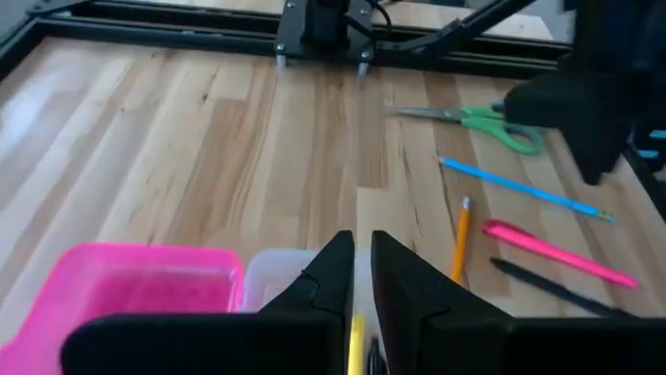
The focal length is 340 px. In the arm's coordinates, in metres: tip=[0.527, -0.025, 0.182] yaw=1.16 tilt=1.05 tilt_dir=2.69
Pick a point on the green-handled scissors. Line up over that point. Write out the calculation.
Green-handled scissors: pixel (482, 119)
Where the gripper would land: (334, 373)
Offset right in the image ≈ 0.186 m
Offset up in the image ≈ 0.283 m
Image right, in the arm's axes = (cos(yaw), sin(yaw)) = (cos(1.16), sin(1.16)) = (0.399, 0.917)
Image up, in the arm's axes = (-sin(yaw), cos(yaw)) = (-0.917, 0.399)
Move = offset right * image right + offset up * image up = 0.186 * (0.399, 0.917) + 0.283 * (-0.917, 0.399) = (-0.185, 0.283) m
New position = tip + move = (0.527, -0.025) + (-0.185, 0.283) = (0.342, 0.258) m
Distance to move = sqrt((-0.185)^2 + 0.283^2) = 0.338 m
Already lined up (within 0.02 m)? 0.338 >= 0.02, so no
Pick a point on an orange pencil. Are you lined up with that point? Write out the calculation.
Orange pencil: pixel (463, 220)
Where the gripper would land: (334, 373)
Offset right in the image ≈ 0.126 m
Offset up in the image ≈ 0.132 m
Image right, in the arm's axes = (cos(yaw), sin(yaw)) = (cos(1.16), sin(1.16)) = (0.399, 0.917)
Image up, in the arm's axes = (-sin(yaw), cos(yaw)) = (-0.917, 0.399)
Move = offset right * image right + offset up * image up = 0.126 * (0.399, 0.917) + 0.132 * (-0.917, 0.399) = (-0.071, 0.168) m
New position = tip + move = (0.527, -0.025) + (-0.071, 0.168) = (0.456, 0.143) m
Distance to move = sqrt((-0.071)^2 + 0.168^2) = 0.182 m
Lined up (within 0.02 m)? 0.182 >= 0.02, so no
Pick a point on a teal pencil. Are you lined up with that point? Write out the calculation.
Teal pencil: pixel (560, 201)
Where the gripper would land: (334, 373)
Offset right in the image ≈ 0.241 m
Offset up in the image ≈ 0.164 m
Image right, in the arm's axes = (cos(yaw), sin(yaw)) = (cos(1.16), sin(1.16)) = (0.399, 0.917)
Image up, in the arm's axes = (-sin(yaw), cos(yaw)) = (-0.917, 0.399)
Move = offset right * image right + offset up * image up = 0.241 * (0.399, 0.917) + 0.164 * (-0.917, 0.399) = (-0.054, 0.286) m
New position = tip + move = (0.527, -0.025) + (-0.054, 0.286) = (0.473, 0.261) m
Distance to move = sqrt((-0.054)^2 + 0.286^2) = 0.291 m
Lined up (within 0.02 m)? 0.291 >= 0.02, so no
